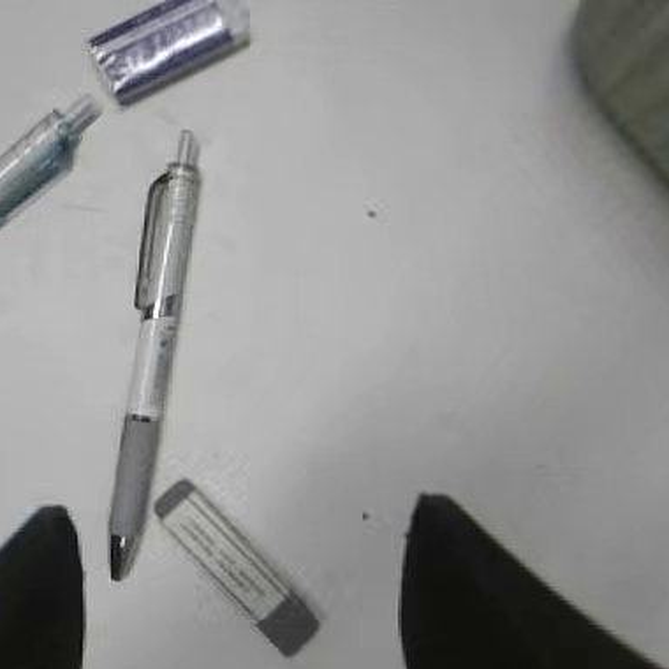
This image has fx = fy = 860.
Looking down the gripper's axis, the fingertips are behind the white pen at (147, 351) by 15.4 centimetres.
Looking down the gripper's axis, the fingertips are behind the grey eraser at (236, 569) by 12.1 centimetres.
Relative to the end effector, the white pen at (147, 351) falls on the left.
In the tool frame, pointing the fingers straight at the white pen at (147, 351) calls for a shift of 2.8 centimetres left and 2.8 centimetres down.
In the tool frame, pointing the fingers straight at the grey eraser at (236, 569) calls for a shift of 0.1 centimetres left and 8.9 centimetres down.
